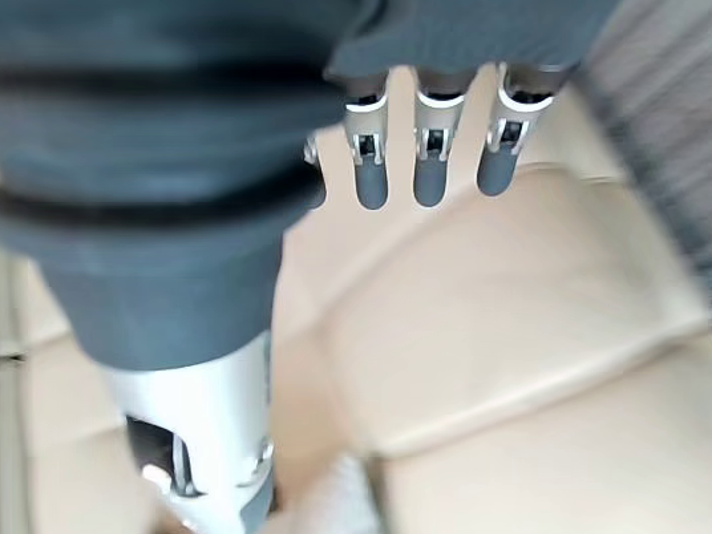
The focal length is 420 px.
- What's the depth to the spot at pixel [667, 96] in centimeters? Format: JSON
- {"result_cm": 58.8}
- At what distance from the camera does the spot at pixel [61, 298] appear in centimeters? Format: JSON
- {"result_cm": 5.4}
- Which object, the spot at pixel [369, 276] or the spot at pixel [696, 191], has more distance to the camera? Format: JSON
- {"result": "spot at pixel [696, 191]"}
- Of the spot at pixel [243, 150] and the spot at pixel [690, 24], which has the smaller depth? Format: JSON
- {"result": "spot at pixel [243, 150]"}
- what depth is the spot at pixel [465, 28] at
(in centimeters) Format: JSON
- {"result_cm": 6.2}
